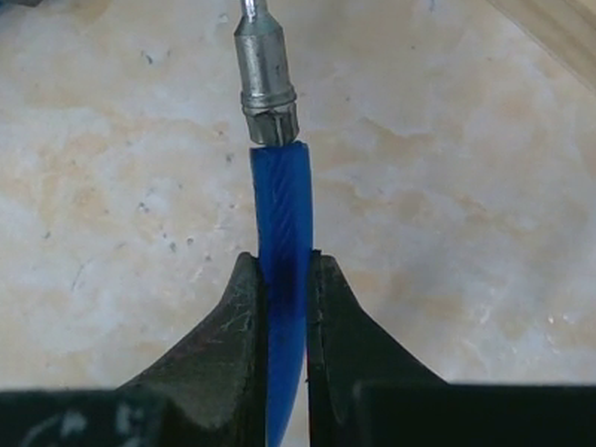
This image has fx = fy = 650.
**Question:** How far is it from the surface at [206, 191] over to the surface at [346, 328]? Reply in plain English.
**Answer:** Close to 17.1 cm.

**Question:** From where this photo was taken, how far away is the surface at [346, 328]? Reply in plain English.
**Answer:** It's 10.0 cm away.

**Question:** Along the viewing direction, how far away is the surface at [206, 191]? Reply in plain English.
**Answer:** Around 26.2 cm.

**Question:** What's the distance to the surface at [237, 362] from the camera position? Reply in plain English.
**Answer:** 8.7 cm or so.

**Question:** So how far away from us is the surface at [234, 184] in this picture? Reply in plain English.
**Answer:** About 26.1 cm from the camera.

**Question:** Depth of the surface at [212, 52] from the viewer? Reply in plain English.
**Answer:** Close to 26.0 cm.

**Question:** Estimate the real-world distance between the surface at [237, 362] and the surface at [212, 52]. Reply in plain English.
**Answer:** 19.6 cm or so.

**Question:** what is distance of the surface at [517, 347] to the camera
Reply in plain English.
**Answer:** It's roughly 24.7 cm from the lens.

